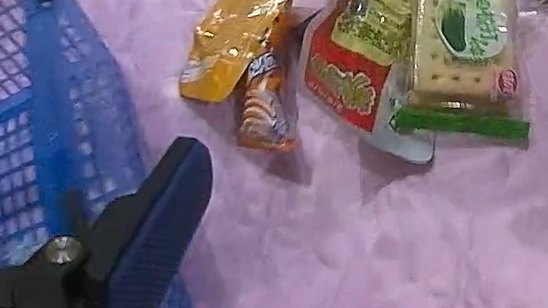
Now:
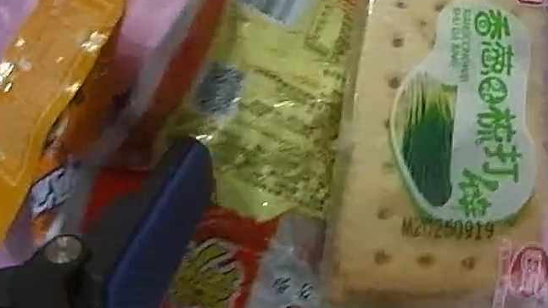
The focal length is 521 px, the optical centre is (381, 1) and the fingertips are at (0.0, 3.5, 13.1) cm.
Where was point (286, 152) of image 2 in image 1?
[391, 35]
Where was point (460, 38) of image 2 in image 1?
out of view
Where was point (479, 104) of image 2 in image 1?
[476, 10]
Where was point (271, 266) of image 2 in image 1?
[388, 89]
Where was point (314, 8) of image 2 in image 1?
out of view
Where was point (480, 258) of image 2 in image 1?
[482, 76]
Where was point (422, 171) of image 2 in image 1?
[451, 37]
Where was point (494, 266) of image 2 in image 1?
[489, 79]
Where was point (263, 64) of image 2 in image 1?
out of view
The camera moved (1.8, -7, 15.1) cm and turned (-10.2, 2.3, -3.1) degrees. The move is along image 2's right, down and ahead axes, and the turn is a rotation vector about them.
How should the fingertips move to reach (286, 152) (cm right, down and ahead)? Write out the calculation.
Same point in image 1: (391, 35)
Lens distortion: small
With the camera's turn undone = (391, 35) rotated by (10.2, -2.3, 3.1) degrees = (371, -58)
Parallax in y = -58 - 152 = -210 px
Pixels from centre = -58 - 1 = -59 px
Depth = (focal length * move down - pixels from centre * move ahead) / parallax = (521 * (-7) - (-59) * 15.1) / (-210) = (-3647 - (-890.9)) / (-210) = -2756.1 / (-210) = 13.1 cm
Right of the camera: about -2.5 cm
Down from the camera: about 4.0 cm
From the fingertips = (right, down, depth) - fingertips = (-2.5, 4.0, 13.1) - (0.0, 3.5, 13.1) = (-2.5, 0.5, 0.0) cm
Between the fingers? maybe
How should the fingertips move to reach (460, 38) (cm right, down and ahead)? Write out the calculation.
Same point in image 1: out of view, so can't triangulate
Depth by eye: about 14.2 cm
Right of the camera = (x - centre x) * depth / focal length = (460 - 381) * 14.2 / 521 = 2.2 cm
Down from the camera = (y - centre y) * depth / focal length = (38 - 1) * 14.2 / 521 = 1.0 cm
From the fingertips = (right, down, depth) - fingertips = (2.2, 1.0, 14.2) - (0.0, 3.5, 13.1) = (2.2, -2.5, 1.1) cm
Between the fingers? no
